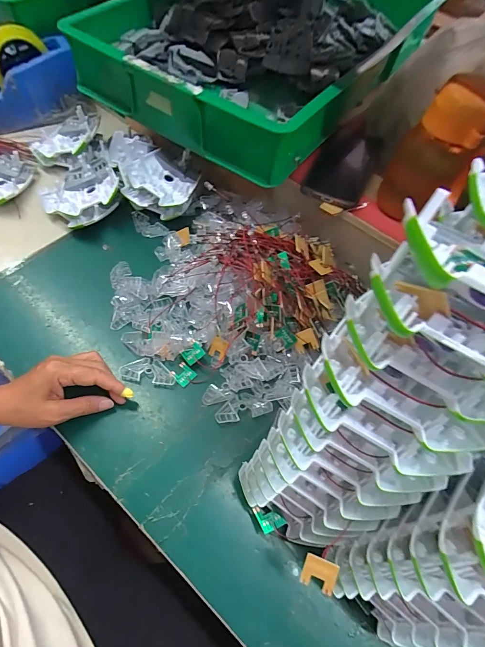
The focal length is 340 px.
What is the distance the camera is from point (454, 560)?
199 millimetres

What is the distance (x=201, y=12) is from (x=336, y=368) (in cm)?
64.6

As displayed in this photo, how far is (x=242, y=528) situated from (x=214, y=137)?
0.471 meters

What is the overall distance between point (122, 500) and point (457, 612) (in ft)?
0.945

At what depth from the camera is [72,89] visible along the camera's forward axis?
2.040 ft

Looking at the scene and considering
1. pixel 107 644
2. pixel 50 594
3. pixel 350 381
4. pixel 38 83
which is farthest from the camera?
pixel 38 83

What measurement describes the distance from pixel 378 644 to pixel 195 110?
1.973ft

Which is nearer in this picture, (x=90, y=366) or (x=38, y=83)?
(x=90, y=366)

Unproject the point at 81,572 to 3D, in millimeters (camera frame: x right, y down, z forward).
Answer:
(-219, 339, 402)

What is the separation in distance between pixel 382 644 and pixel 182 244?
512mm

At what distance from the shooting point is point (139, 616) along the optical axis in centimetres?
40.1

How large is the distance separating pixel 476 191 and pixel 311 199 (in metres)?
0.267

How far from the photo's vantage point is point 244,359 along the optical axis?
400mm

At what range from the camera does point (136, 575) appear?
0.424m

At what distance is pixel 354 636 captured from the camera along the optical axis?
28.8cm

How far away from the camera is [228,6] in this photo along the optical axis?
0.639 meters

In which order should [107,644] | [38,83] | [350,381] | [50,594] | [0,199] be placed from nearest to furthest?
[350,381] → [50,594] → [107,644] → [0,199] → [38,83]

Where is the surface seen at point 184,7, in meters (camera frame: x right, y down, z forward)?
(-0.092, -0.462, 0.552)

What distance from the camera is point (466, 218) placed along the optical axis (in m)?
0.256

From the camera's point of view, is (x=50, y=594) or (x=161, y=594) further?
(x=161, y=594)

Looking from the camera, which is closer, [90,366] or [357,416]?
[357,416]

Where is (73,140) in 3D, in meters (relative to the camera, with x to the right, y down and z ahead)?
(-0.283, -0.298, 0.571)

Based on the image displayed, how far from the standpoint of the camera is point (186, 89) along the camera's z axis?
42.1 centimetres
